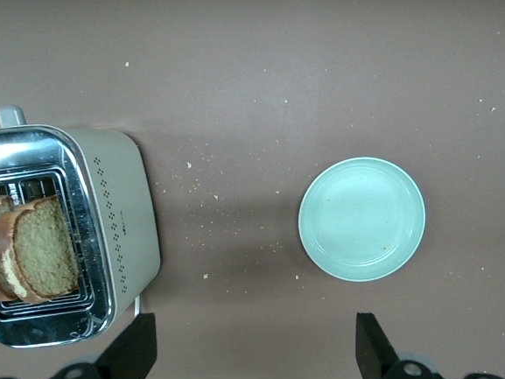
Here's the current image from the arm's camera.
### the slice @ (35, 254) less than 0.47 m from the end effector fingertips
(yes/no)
yes

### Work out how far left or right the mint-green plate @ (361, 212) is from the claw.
right by 0.143 m

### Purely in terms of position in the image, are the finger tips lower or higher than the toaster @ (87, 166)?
lower

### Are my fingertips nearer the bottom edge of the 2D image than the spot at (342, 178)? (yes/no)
yes

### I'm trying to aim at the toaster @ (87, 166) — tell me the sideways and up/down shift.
left by 0.198 m and up by 0.072 m

